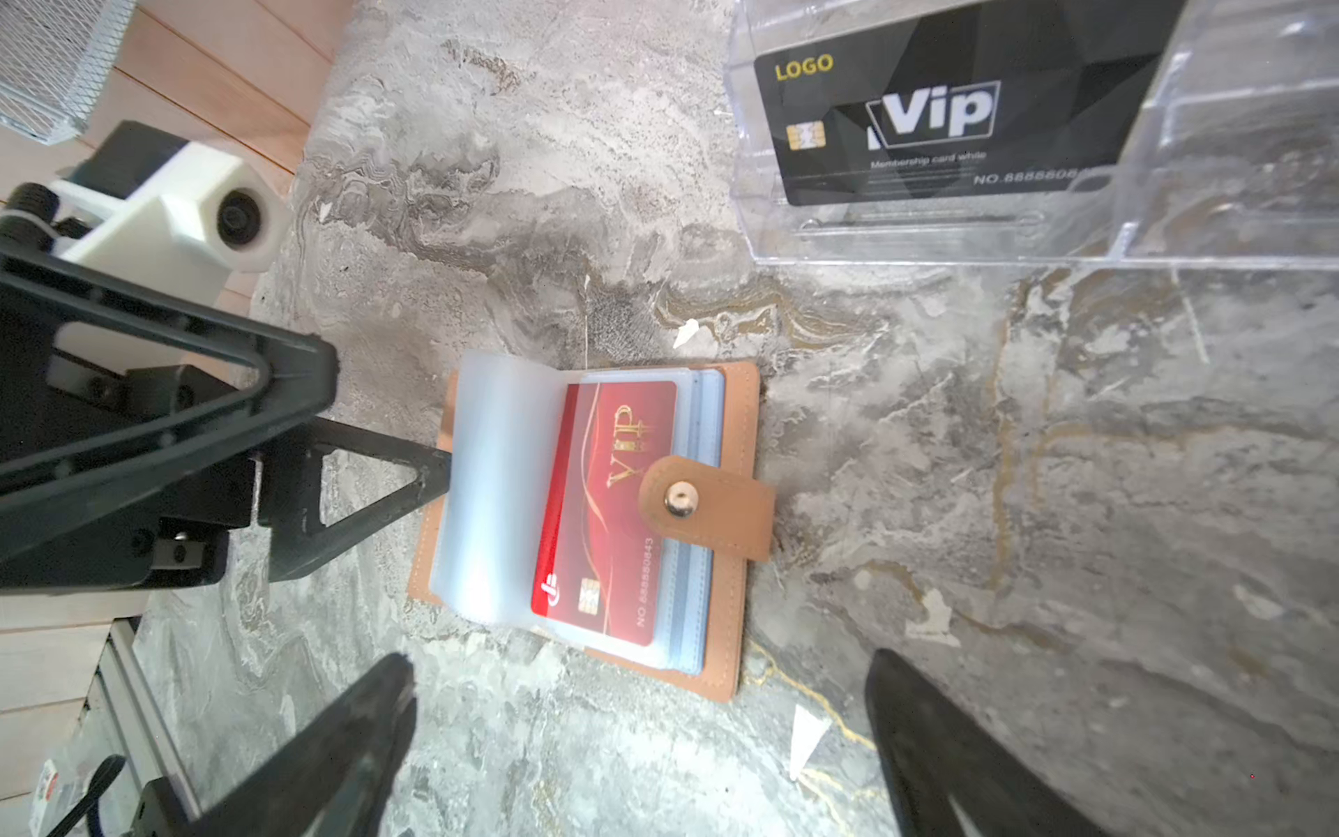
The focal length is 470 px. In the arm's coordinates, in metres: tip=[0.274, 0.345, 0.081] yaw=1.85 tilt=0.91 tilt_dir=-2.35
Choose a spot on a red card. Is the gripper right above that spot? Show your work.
Red card: pixel (597, 570)
Where the gripper would land: (756, 638)
Gap right in the image: about -0.054 m
Gap up in the image: about 0.019 m
Image right, in the arm's axes = (cos(yaw), sin(yaw)) = (cos(1.85), sin(1.85)) = (-0.276, 0.961)
Image up, in the arm's axes = (-sin(yaw), cos(yaw)) = (-0.961, -0.276)
Move = gap right * image right + gap up * image up = -0.054 * (-0.276, 0.961) + 0.019 * (-0.961, -0.276) = (-0.003, -0.057) m
Goal = tip + move = (0.274, 0.345) + (-0.003, -0.057) = (0.271, 0.288) m
Distance to move = sqrt((-0.003)^2 + (-0.057)^2) = 0.057 m
Lined up (within 0.02 m)? 0.057 >= 0.02, so no
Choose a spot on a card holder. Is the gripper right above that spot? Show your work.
Card holder: pixel (727, 524)
Where the gripper would land: (756, 638)
Gap right in the image: about 0.003 m
Gap up in the image: about 0.031 m
Image right, in the arm's axes = (cos(yaw), sin(yaw)) = (cos(1.85), sin(1.85)) = (-0.276, 0.961)
Image up, in the arm's axes = (-sin(yaw), cos(yaw)) = (-0.961, -0.276)
Move = gap right * image right + gap up * image up = 0.003 * (-0.276, 0.961) + 0.031 * (-0.961, -0.276) = (-0.031, -0.006) m
Goal = tip + move = (0.274, 0.345) + (-0.031, -0.006) = (0.243, 0.339) m
Distance to move = sqrt((-0.031)^2 + (-0.006)^2) = 0.032 m
Lined up (within 0.02 m)? 0.032 >= 0.02, so no
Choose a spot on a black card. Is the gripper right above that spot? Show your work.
Black card: pixel (987, 97)
Where the gripper would land: (756, 638)
Gap right in the image: about 0.080 m
Gap up in the image: about 0.128 m
Image right, in the arm's axes = (cos(yaw), sin(yaw)) = (cos(1.85), sin(1.85)) = (-0.276, 0.961)
Image up, in the arm's axes = (-sin(yaw), cos(yaw)) = (-0.961, -0.276)
Move = gap right * image right + gap up * image up = 0.080 * (-0.276, 0.961) + 0.128 * (-0.961, -0.276) = (-0.145, 0.042) m
Goal = tip + move = (0.274, 0.345) + (-0.145, 0.042) = (0.129, 0.387) m
Distance to move = sqrt((-0.145)^2 + 0.042^2) = 0.151 m
Lined up (within 0.02 m)? 0.151 >= 0.02, so no
